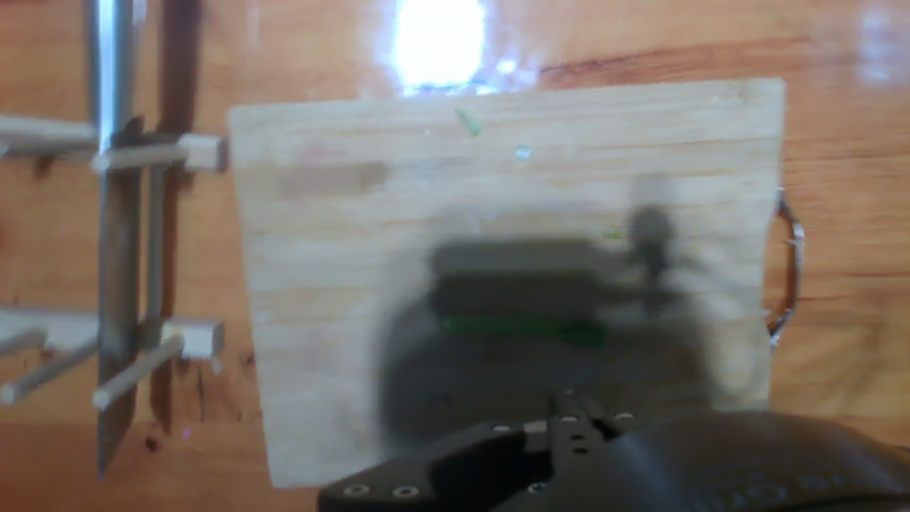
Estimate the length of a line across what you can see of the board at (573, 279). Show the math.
Physical span ≈ 32.3 cm
Edge pixels: (249, 297), (762, 270)
Span in the image = √((762 − 249)² + (297 − 270)²) = 514 px
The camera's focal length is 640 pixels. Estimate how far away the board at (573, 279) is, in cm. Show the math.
Distance from the camera = focal length × physical span / span in the image = 640 × 32.3 / 514 = 40.2 cm
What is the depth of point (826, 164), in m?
0.412
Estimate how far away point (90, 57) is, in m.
0.298
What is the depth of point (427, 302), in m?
0.406
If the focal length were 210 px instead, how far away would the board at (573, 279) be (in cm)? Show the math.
Distance from the camera = focal length × physical span / span in the image = 210 × 32.3 / 514 = 13.2 cm
